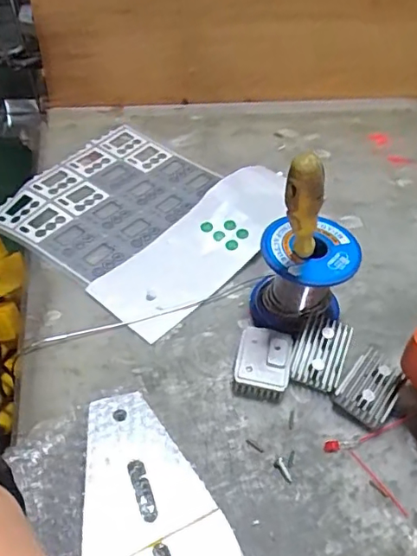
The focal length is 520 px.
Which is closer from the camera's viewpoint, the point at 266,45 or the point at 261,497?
the point at 261,497

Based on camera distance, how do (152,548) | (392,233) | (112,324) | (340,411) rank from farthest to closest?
1. (392,233)
2. (112,324)
3. (340,411)
4. (152,548)

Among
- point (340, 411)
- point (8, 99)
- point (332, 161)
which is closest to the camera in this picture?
point (340, 411)

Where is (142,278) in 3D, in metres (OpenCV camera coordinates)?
(-0.049, 0.000, 0.387)

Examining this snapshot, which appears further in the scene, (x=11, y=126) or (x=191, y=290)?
(x=11, y=126)

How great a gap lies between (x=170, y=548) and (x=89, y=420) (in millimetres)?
81

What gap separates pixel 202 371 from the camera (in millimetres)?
338

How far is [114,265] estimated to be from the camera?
39.7 centimetres

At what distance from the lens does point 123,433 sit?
280 mm

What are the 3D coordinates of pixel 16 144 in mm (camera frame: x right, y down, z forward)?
(-640, -442, 1761)

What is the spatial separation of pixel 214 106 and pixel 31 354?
340 mm

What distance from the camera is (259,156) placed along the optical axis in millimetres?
525

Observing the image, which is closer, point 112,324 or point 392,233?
point 112,324

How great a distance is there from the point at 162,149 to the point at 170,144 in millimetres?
18

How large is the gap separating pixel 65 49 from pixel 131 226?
200 millimetres

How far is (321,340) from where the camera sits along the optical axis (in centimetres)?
33.8

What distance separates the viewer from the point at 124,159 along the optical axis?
48.7cm

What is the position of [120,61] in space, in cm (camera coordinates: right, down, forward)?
(-8.6, -21.1, 52.1)

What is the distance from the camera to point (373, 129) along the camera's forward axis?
1.832 feet

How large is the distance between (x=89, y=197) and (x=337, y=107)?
11.99 inches

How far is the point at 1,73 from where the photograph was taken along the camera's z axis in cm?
155.5

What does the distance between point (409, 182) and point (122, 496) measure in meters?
0.39

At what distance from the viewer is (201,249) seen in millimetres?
405
